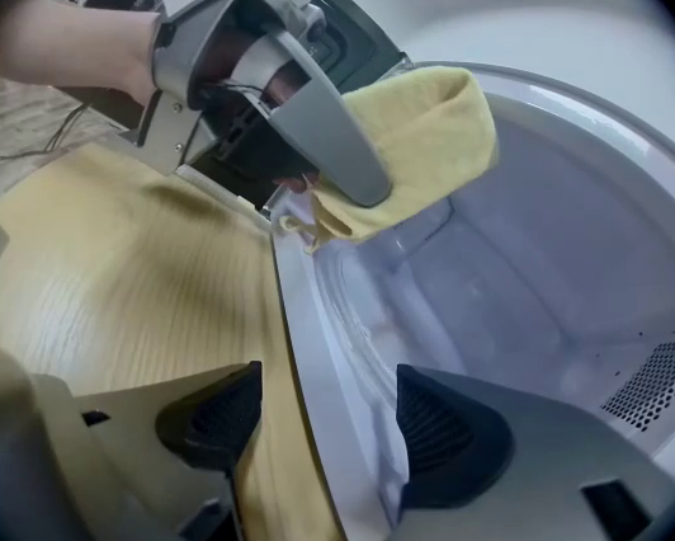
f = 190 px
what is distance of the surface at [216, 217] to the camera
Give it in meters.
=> 0.170 m
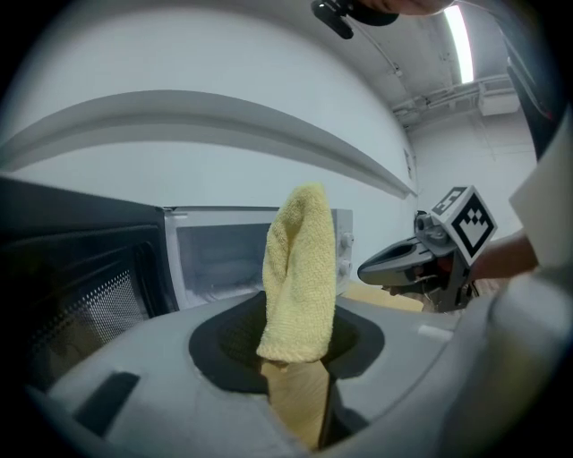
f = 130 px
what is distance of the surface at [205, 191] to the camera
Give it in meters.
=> 0.524 m
